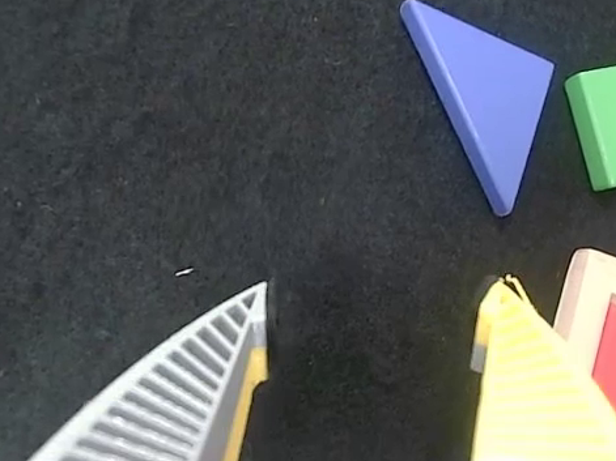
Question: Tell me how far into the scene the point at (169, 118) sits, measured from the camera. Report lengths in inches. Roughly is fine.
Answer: about 6 inches

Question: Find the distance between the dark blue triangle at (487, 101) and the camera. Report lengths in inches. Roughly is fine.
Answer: about 7 inches

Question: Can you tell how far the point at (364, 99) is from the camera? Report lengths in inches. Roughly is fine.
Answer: about 7 inches

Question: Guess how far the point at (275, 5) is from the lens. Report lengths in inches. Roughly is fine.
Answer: about 6 inches

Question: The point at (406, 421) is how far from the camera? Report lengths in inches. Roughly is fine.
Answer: about 6 inches

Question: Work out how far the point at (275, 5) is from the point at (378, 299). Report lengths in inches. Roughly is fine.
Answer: about 3 inches

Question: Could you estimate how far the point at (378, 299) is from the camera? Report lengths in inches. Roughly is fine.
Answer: about 6 inches

